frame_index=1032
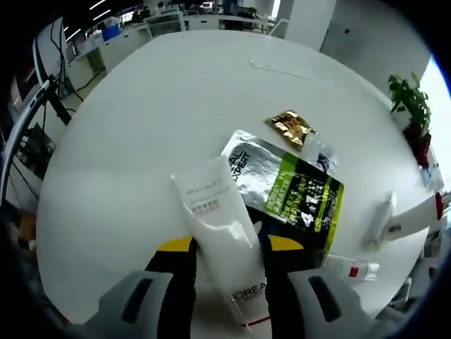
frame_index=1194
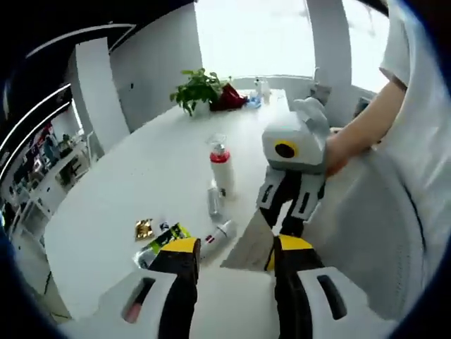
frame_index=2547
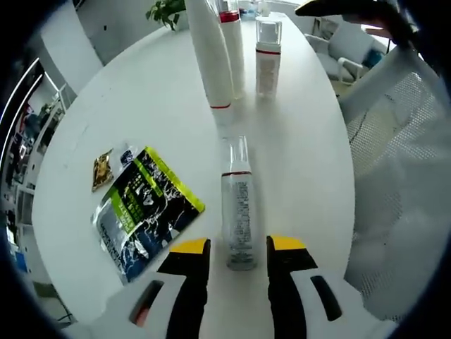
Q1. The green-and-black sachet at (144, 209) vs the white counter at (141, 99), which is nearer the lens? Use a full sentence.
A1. Between the white counter at (141, 99) and the green-and-black sachet at (144, 209), the nearer to the camera turns out to be the green-and-black sachet.

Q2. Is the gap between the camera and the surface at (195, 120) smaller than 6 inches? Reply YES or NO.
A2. NO

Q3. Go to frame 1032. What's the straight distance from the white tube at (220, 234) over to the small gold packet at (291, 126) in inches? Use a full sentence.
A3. Between the white tube at (220, 234) and the small gold packet at (291, 126), the distance is 7 inches.

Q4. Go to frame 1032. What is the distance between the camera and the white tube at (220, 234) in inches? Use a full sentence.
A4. Measured from the camera, the white tube at (220, 234) is 4 inches away.

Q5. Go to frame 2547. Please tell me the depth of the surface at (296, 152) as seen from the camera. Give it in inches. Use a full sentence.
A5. Looking through the camera, the surface at (296, 152) is about 6 inches away.

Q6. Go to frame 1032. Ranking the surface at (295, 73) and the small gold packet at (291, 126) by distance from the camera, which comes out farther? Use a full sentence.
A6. When the surface at (295, 73) and the small gold packet at (291, 126) are compared by camera distance, the farther is the surface at (295, 73).

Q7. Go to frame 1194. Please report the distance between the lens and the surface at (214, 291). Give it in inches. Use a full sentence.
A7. Along the camera's viewing axis, the surface at (214, 291) is 8 inches out.

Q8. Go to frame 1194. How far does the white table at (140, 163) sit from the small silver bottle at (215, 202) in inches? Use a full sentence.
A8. The white table at (140, 163) lies at a distance from the small silver bottle at (215, 202) of about 19 inches.

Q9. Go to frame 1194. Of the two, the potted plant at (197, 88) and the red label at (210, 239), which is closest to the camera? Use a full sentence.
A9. Out of the potted plant at (197, 88) and the red label at (210, 239), closest to the camera is the red label.

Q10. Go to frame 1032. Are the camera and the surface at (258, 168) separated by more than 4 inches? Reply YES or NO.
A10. YES

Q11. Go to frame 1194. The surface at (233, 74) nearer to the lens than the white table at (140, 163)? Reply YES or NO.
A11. NO

